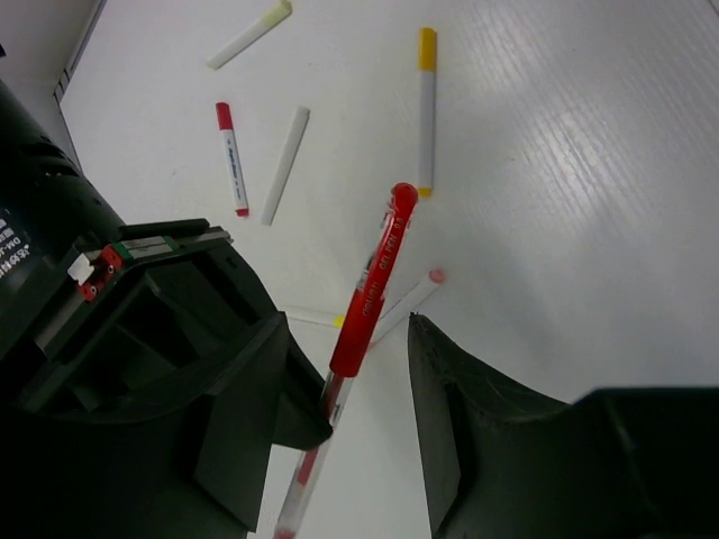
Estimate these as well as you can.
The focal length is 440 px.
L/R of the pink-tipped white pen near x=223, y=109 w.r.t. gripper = Left.
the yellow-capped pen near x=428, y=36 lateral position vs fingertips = 5.6 cm right.
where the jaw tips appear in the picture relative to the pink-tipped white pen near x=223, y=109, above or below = Below.
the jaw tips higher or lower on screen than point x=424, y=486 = Higher.
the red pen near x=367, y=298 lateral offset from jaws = 0.8 cm right.
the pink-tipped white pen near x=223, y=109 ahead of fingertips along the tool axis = 34.7 cm.
